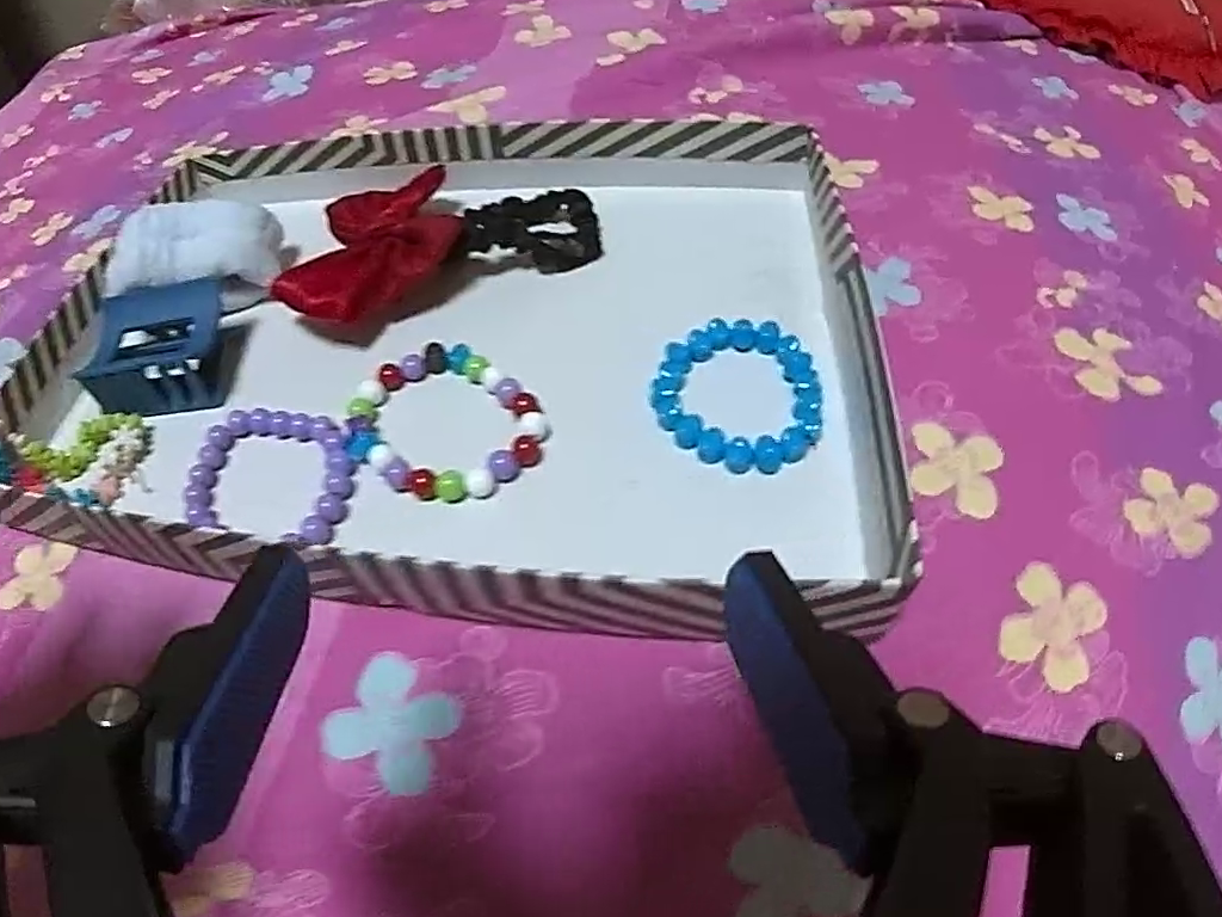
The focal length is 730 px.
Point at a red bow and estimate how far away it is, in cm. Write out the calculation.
Position in the image: (394, 245)
Opposite edges: (271, 293), (453, 215)
Size in pixels = sqrt((453 - 271)**2 + (293 - 215)**2) = 198 px
True size ~ 8.2 cm
Distance from the camera = focal length * true size / size in pixels = 730 * 8.2 / 198 = 30.2 cm
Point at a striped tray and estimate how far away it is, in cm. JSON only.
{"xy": [553, 599], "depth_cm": 17.6}
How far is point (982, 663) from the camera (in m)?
0.162
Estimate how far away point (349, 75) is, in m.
0.523
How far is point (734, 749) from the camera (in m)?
0.163
